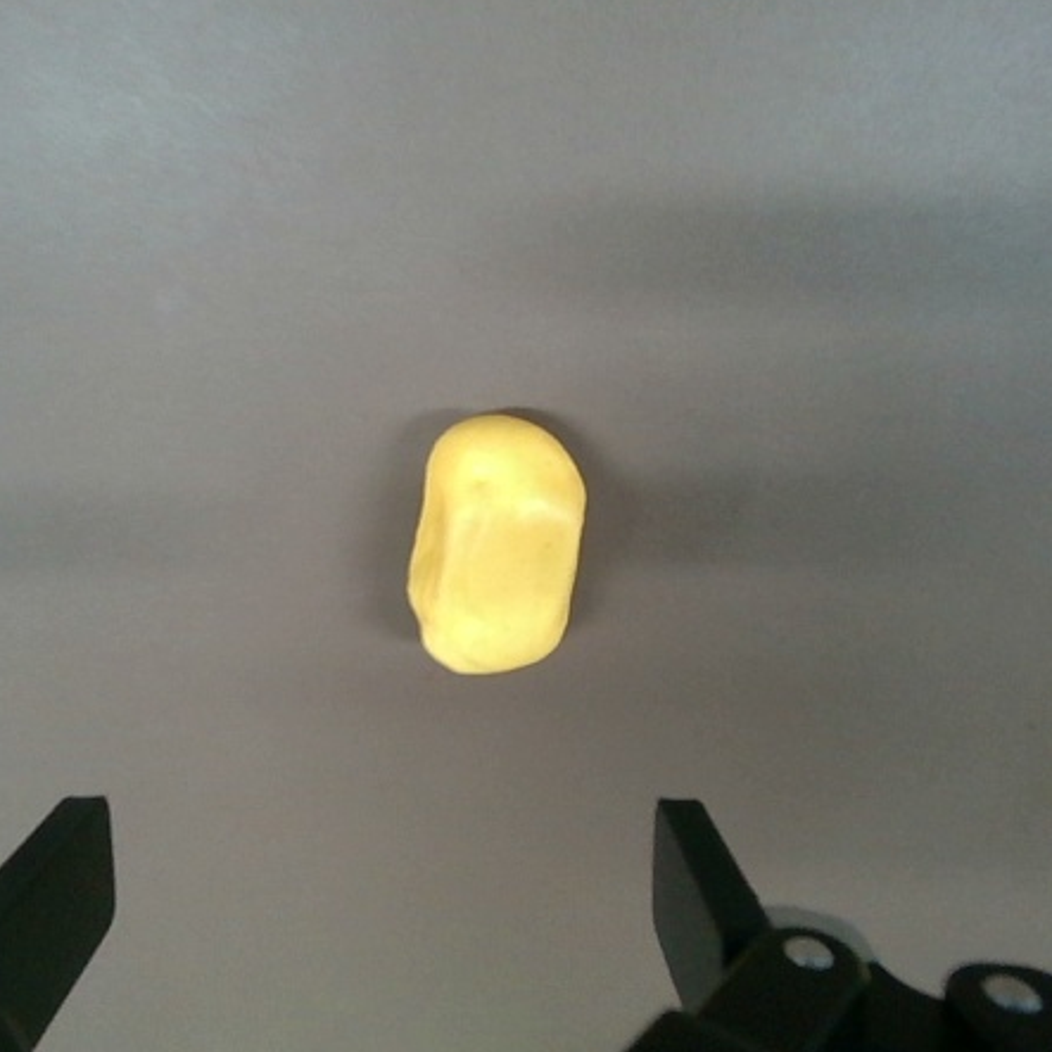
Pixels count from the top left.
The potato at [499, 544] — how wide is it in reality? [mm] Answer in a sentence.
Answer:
A grasp on the potato at [499, 544] requires a jaw opening of about 55 millimetres.
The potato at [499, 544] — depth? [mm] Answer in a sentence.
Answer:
The potato at [499, 544] sits 296 millimetres from the camera.
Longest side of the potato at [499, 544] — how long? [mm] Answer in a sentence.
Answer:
Judging from the image, the potato at [499, 544] is about 87 millimetres long.
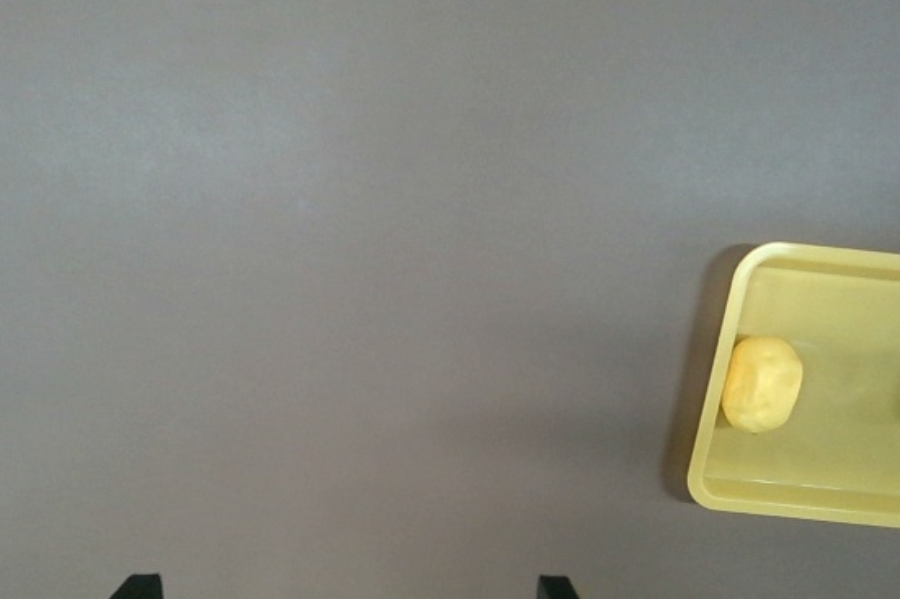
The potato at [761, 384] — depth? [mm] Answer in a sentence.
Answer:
The potato at [761, 384] sits 567 millimetres from the camera.
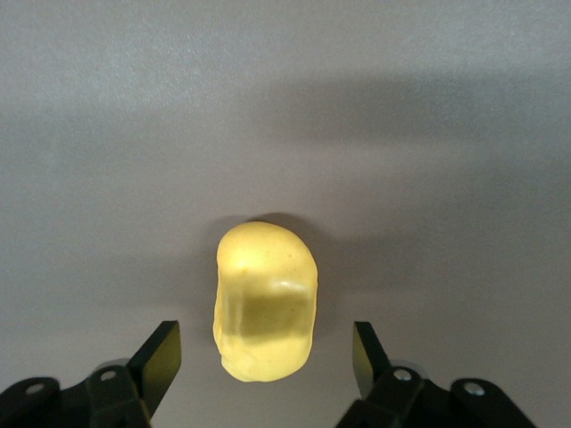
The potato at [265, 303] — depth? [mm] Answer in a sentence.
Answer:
The potato at [265, 303] sits 170 millimetres from the camera.
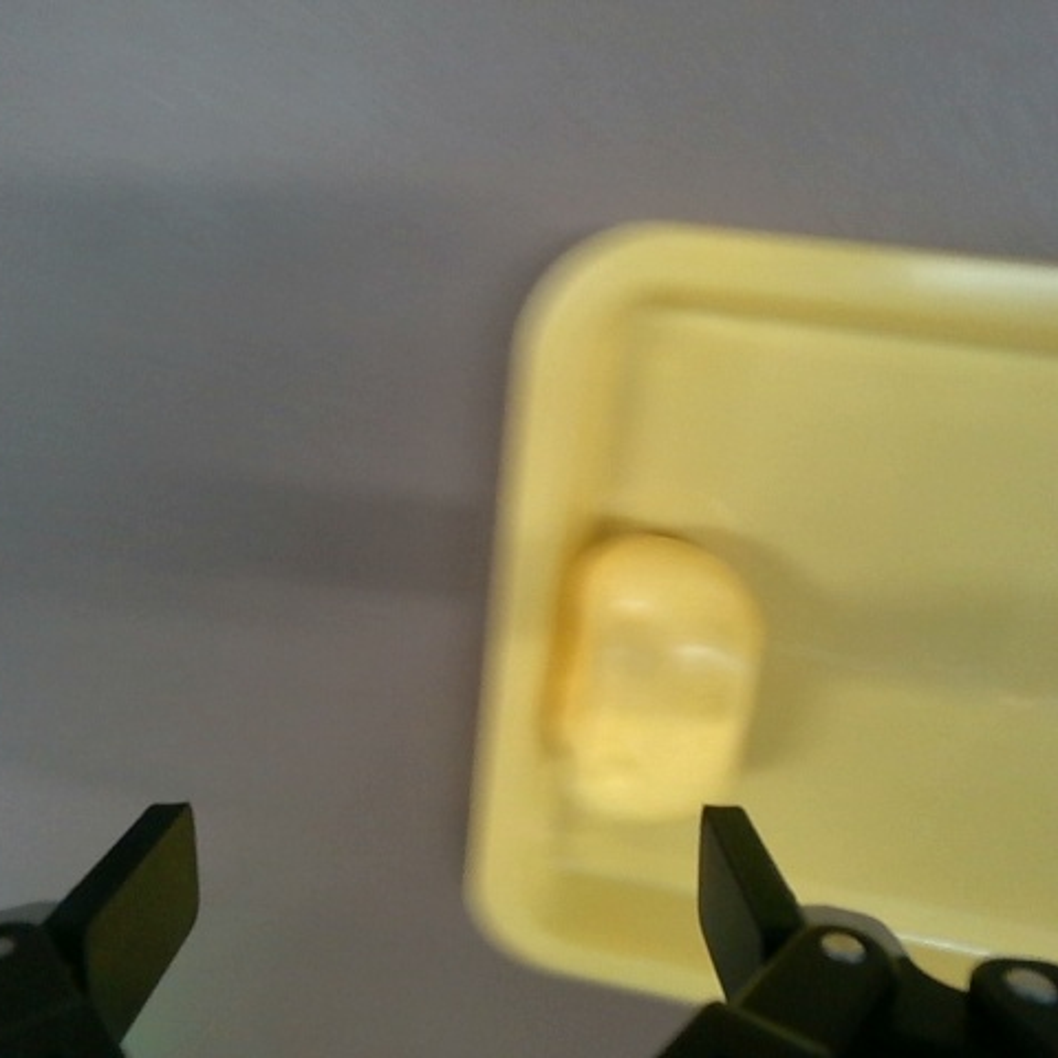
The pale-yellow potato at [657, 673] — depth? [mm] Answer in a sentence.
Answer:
The pale-yellow potato at [657, 673] sits 251 millimetres from the camera.
